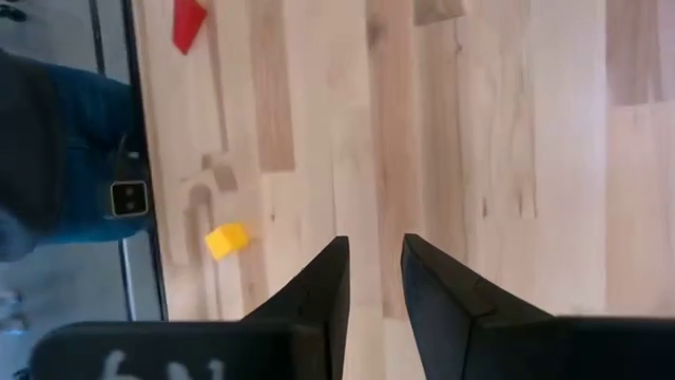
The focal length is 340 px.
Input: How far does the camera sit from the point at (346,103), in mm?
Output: About 321 mm.
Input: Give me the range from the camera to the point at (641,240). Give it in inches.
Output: About 9.3 in.
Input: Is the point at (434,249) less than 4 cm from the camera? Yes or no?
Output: No.
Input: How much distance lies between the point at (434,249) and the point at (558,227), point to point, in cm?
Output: About 21.3 cm.
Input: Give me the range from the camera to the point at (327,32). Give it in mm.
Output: About 320 mm.
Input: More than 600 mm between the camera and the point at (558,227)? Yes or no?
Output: No.
